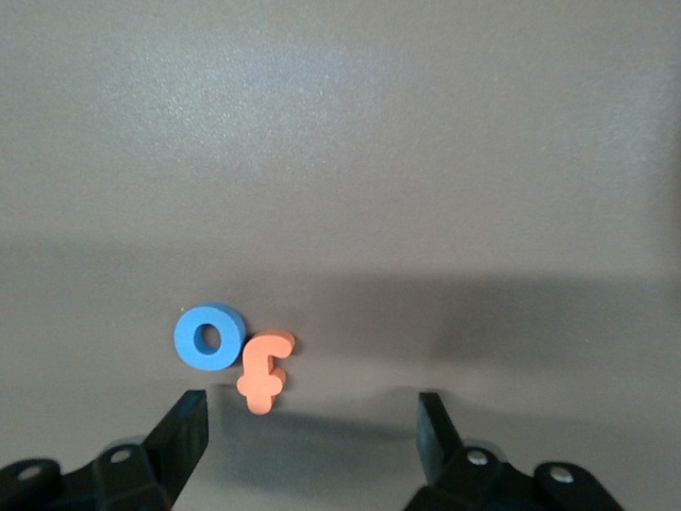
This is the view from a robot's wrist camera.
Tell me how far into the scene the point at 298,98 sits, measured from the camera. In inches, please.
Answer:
5.7 in
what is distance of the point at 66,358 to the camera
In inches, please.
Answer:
6.4 in
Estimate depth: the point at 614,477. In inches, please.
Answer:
5.9 in
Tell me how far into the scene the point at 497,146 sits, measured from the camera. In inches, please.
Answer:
5.5 in
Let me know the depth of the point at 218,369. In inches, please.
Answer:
5.9 in
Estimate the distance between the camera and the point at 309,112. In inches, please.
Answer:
5.7 in
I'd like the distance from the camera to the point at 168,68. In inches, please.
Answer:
5.7 in
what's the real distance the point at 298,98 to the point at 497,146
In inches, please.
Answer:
2.8 in
